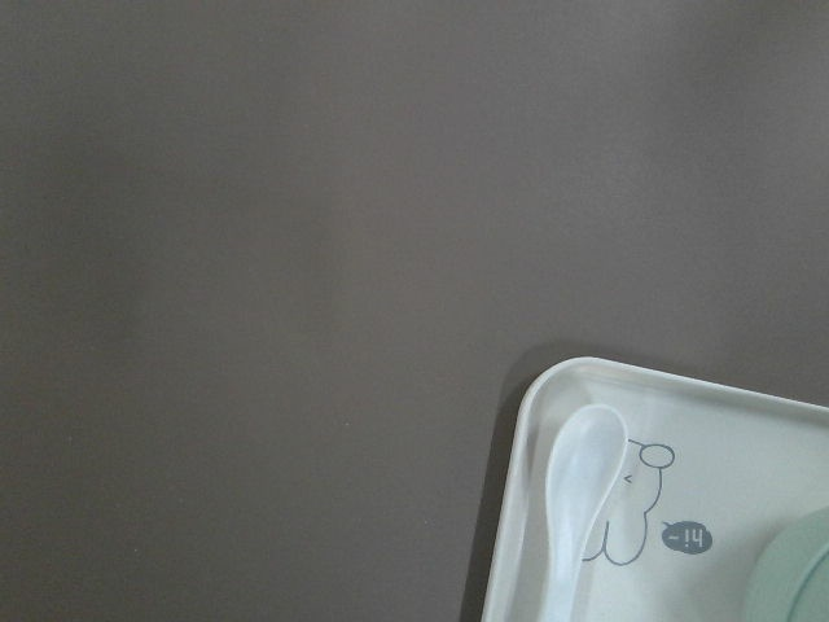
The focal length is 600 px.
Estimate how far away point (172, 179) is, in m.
0.280
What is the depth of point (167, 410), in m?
0.272
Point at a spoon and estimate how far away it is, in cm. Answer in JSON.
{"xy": [591, 441], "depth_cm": 28.5}
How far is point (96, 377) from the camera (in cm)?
26.8
